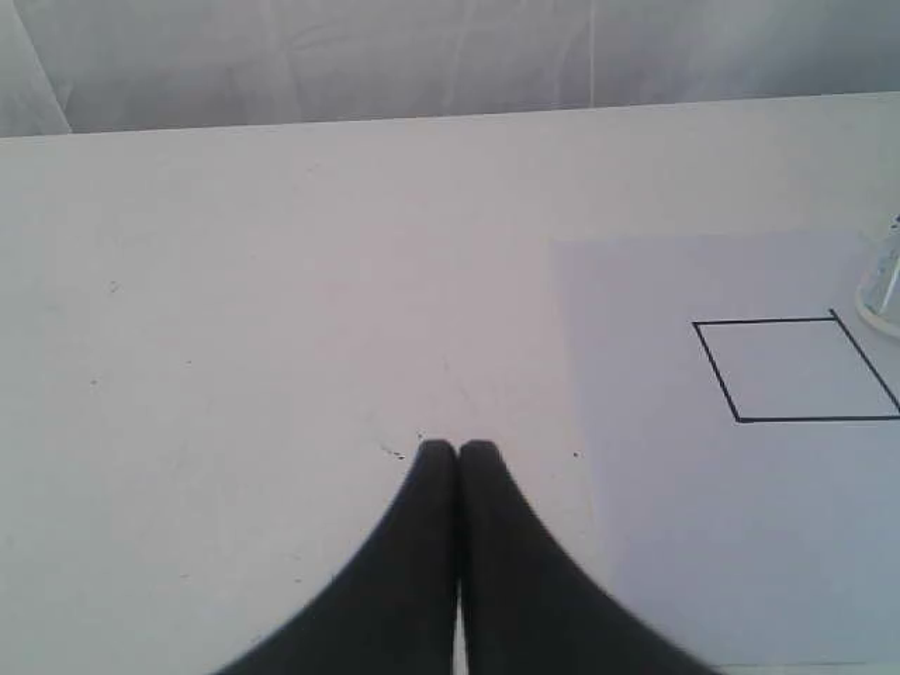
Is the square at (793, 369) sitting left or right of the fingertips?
right

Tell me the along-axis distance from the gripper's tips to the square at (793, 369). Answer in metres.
0.229

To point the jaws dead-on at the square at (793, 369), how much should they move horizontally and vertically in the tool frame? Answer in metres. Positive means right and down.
[0.179, 0.087]

